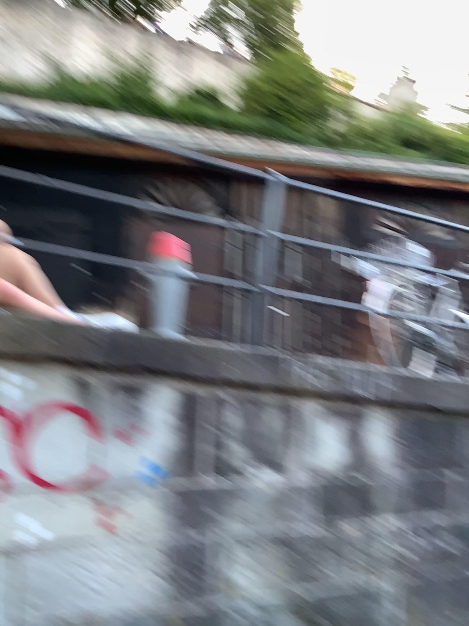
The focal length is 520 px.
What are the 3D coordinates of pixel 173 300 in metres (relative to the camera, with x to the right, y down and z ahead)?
(-0.39, -0.04, 3.39)

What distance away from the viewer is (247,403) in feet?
7.98

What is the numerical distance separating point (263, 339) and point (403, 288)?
142cm

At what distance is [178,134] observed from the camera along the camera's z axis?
2.62 m

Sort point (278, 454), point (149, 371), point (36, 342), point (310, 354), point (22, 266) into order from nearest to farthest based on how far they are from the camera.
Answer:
point (36, 342)
point (149, 371)
point (278, 454)
point (310, 354)
point (22, 266)

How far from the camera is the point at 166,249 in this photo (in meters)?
3.43

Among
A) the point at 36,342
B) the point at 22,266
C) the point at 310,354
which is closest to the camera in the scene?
the point at 36,342

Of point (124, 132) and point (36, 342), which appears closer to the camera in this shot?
point (36, 342)

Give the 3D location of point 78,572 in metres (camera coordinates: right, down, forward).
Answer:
(-0.61, 1.05, 2.05)

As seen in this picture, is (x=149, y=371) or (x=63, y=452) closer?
(x=63, y=452)

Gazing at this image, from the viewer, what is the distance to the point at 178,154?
265cm

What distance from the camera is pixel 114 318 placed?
7.52 ft

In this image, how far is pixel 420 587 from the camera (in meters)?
2.66

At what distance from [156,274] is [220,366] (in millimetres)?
1116

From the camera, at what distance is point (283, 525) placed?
7.95ft

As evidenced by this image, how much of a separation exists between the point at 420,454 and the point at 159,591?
4.93ft

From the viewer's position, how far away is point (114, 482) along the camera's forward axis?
84.8 inches

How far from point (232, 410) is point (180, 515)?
19.7 inches

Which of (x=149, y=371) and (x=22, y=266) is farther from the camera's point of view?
(x=22, y=266)

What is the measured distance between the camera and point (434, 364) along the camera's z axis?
2891mm

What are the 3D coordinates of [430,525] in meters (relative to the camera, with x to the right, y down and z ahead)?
(1.04, 1.16, 2.76)

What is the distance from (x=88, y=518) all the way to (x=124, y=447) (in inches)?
12.0

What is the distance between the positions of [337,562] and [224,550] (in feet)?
1.95
